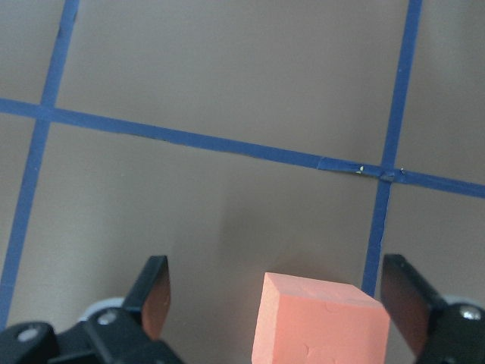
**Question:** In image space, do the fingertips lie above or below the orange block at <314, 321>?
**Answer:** Above

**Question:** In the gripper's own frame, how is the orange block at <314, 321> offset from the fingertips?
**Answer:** Right by 0.9 in, down by 1.6 in, forward by 0.8 in

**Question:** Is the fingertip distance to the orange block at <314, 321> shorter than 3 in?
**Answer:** Yes

